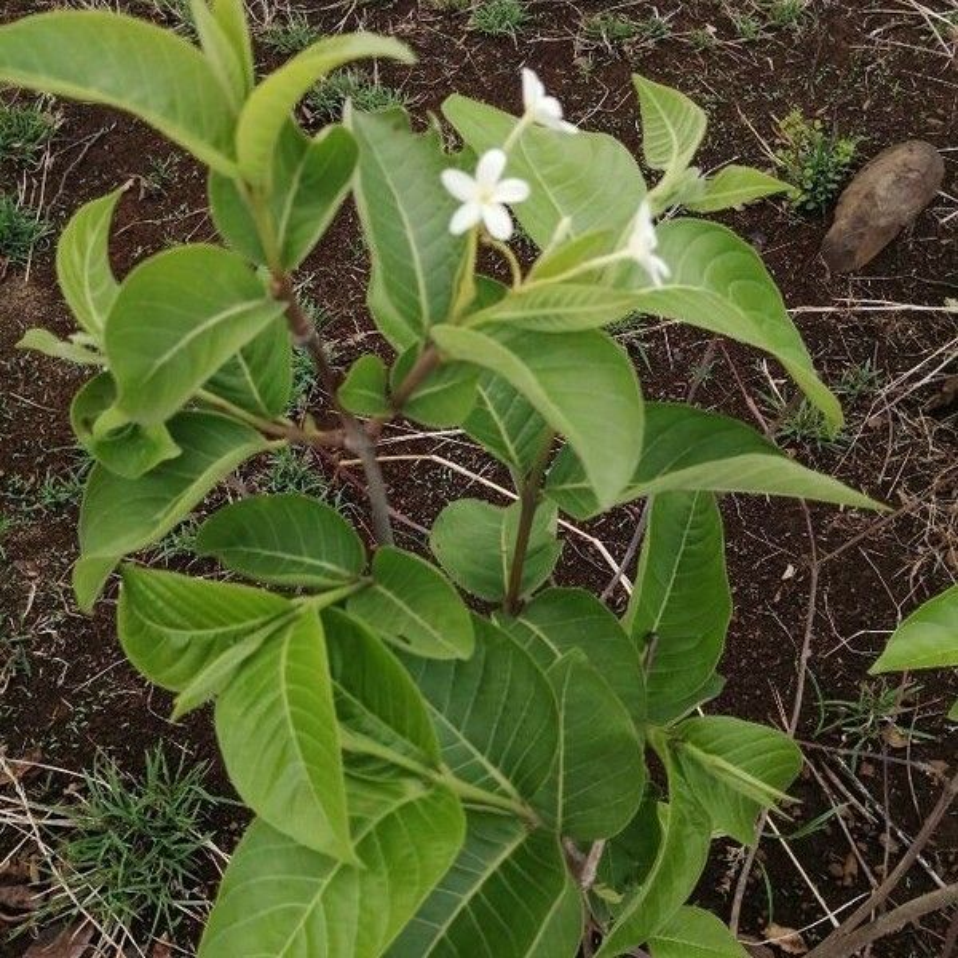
- d(the small weed sprout seen at (x=134, y=847), the white flower seen at (x=484, y=195)): 62.1 cm
- lens-to-white flower seen at (x=484, y=195) distance: 56.5 cm
- point (x=347, y=645) / the large green leaf seen at (x=700, y=463) distance: 14.3 cm
- d(point (x=540, y=296), point (x=238, y=82)): 11.2 cm
- depth gap the small weed sprout seen at (x=134, y=847) vs point (x=273, y=789): 46.4 cm
